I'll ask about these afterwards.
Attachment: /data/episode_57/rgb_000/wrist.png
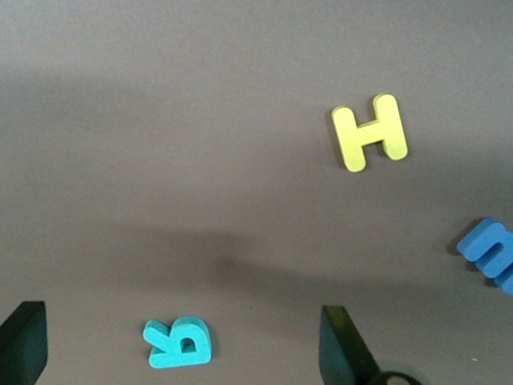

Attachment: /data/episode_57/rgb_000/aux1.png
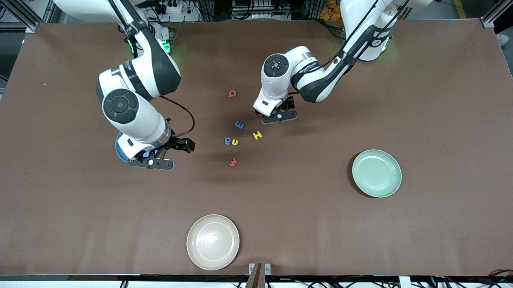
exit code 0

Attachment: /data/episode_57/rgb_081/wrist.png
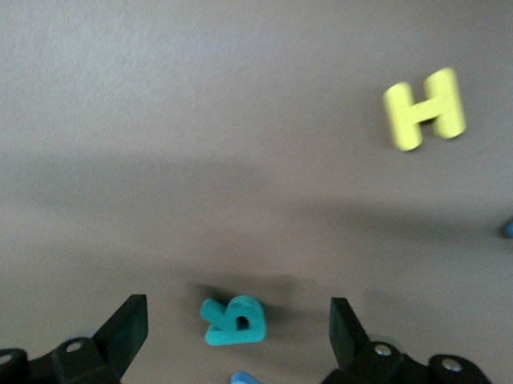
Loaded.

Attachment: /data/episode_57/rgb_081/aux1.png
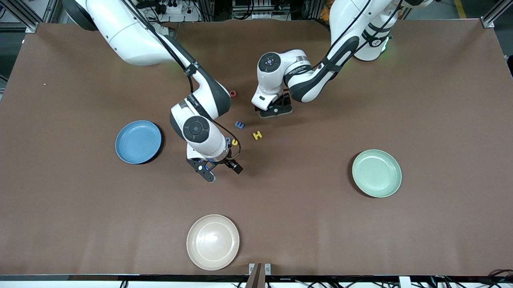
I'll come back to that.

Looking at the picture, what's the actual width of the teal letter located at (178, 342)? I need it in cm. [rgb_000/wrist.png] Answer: Around 3.2 centimeters
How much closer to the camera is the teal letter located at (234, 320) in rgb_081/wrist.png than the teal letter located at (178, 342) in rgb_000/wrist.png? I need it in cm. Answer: 7.7 centimeters
